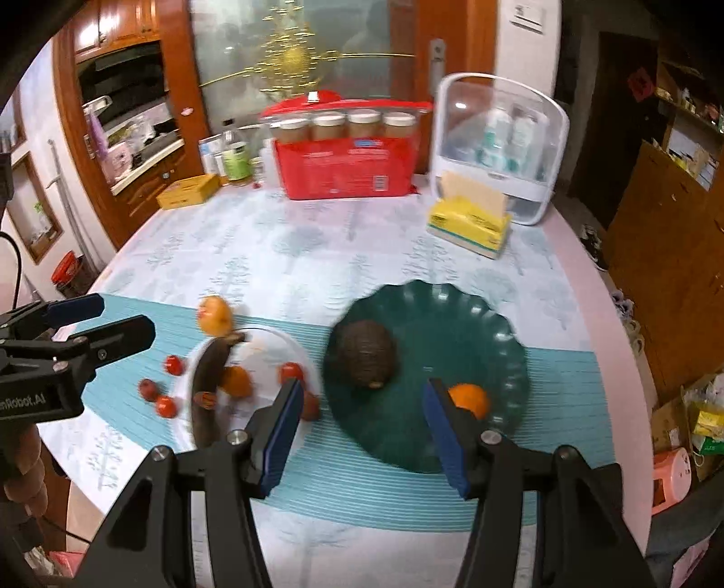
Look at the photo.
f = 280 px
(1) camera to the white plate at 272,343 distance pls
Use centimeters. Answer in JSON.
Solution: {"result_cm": 34.2}
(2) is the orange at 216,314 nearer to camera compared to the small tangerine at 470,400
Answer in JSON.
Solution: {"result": false}
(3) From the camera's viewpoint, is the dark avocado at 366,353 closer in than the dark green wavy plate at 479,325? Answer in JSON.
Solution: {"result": true}
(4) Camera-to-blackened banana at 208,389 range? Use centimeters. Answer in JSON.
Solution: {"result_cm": 25.1}
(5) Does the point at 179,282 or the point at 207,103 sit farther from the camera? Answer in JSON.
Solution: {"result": "point at 207,103"}
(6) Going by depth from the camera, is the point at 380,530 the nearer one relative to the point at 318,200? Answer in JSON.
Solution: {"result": true}
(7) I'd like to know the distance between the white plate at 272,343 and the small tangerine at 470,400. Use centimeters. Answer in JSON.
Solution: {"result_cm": 24.6}
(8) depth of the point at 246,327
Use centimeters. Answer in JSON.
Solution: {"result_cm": 36.0}
